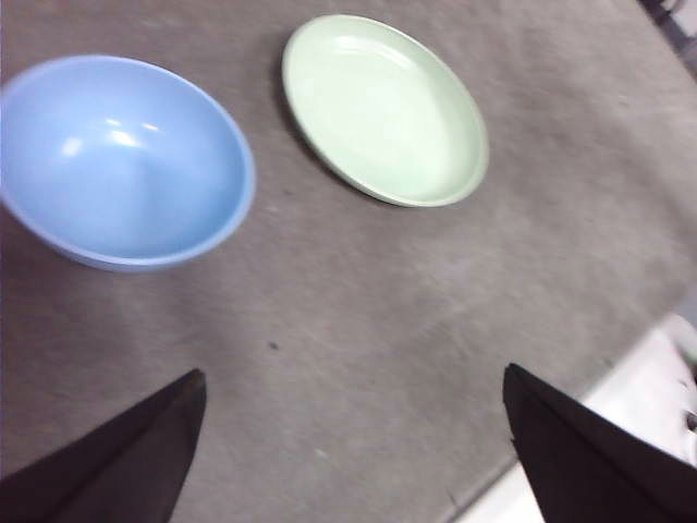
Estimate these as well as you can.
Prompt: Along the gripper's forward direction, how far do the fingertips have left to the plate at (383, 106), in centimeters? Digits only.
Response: 38.1

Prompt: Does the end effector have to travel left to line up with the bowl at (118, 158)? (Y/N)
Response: Y.

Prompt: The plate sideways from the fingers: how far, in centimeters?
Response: 2.4 to the right

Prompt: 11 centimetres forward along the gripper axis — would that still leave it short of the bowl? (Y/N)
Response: Y.

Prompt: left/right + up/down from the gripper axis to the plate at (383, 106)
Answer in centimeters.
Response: 2.4 to the right, 4.6 up

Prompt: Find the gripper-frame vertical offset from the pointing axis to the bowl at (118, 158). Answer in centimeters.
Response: 2.1 up

